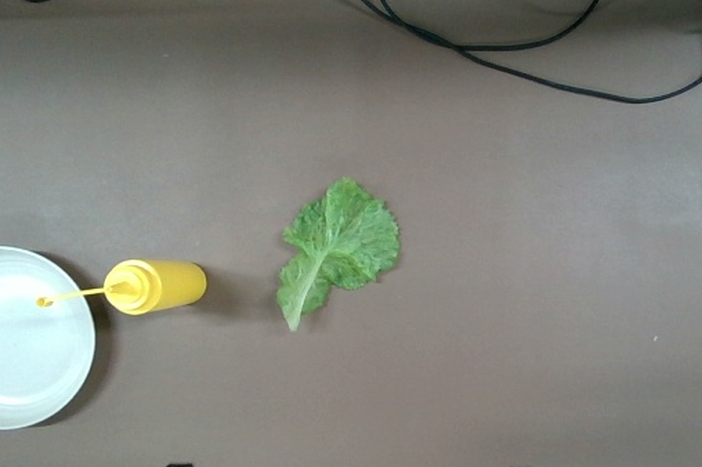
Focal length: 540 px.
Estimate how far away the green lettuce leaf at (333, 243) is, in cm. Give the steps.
Actual span ≈ 13.9 cm
Opposite edges: (281, 277), (387, 210)
Apparent span = √((387 − 281)² + (277 − 210)²) = 125 px
Depth = focal length × actual span ÷ apparent span = 540 × 13.9 ÷ 125 = 60.0 cm
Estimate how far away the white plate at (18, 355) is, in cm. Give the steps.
Actual span ≈ 19.4 cm
Opposite edges: (20, 249), (20, 427)
Apparent span = 427 − 249 = 178 px
Depth = focal length × actual span ÷ apparent span = 540 × 19.4 ÷ 178 = 58.9 cm
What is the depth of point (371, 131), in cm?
60.5
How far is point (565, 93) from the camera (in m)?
0.610
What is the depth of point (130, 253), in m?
0.599
